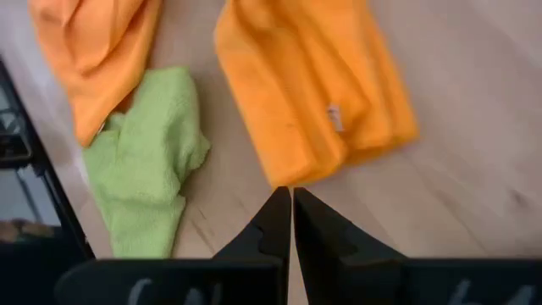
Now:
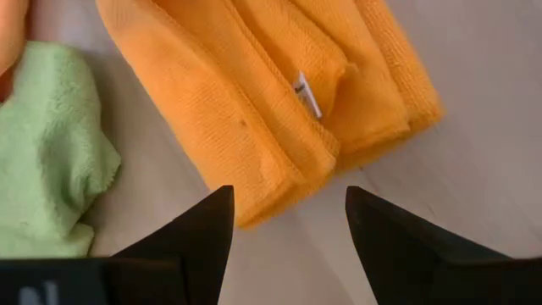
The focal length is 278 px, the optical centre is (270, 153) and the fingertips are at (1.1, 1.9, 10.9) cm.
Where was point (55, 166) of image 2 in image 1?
[171, 146]
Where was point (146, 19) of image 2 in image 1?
[245, 48]
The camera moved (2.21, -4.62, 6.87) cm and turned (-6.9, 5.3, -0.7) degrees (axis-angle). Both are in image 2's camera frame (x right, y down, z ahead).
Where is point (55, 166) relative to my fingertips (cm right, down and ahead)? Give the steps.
Match in image 1: (171, 146)
Lens distortion: small
Corrected for the turn = (171, 146) rotated by (6.9, -5.3, 0.7) degrees = (140, 110)
Disparity in x = 140 - 55 = 85 px
Pixels from centre = 140 - 270 = -130 px
Depth = (focal length × move right - pixels from centre × move ahead) / disparity = (278 × 2.21 - (-130) × 6.87) / 85 = (614.38 - (-893.1)) / 85 = 1507.48 / 85 = 17.7 cm
Right of the camera ≈ -13.9 cm
Down from the camera ≈ 0.8 cm
Offset = (right, down, depth) - fingertips = (-13.9, 0.8, 17.7) - (1.1, 1.9, 10.9) = (-15.0, -1.1, 6.8) cm
Is that point where the fingertips would close? no
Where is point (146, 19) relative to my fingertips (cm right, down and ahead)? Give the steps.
Match in image 1: (245, 48)
Lens distortion: small
Corrected for the turn = (245, 48) rotated by (6.9, -5.3, 0.7) degrees = (218, 6)
Disparity in x = 218 - 146 = 72 px
Pixels from centre = 218 - 270 = -52 px
Depth = (focal length × move right - pixels from centre × move ahead) / disparity = (278 × 2.21 - (-52) × 6.87) / 72 = (614.38 - (-357.24)) / 72 = 971.62 / 72 = 13.5 cm
Right of the camera = (x - centre x) × depth / focal length = (146 - 270) × 13.5 / 278 = -6.0 cm
Down from the camera = (y - centre y) × depth / focal length = (19 - 153) × 13.5 / 278 = -6.5 cm
Offset = (right, down, depth) - fingertips = (-6.0, -6.5, 13.5) - (1.1, 1.9, 10.9) = (-7.1, -8.4, 2.6) cm
Is that point where the fingertips would close? no
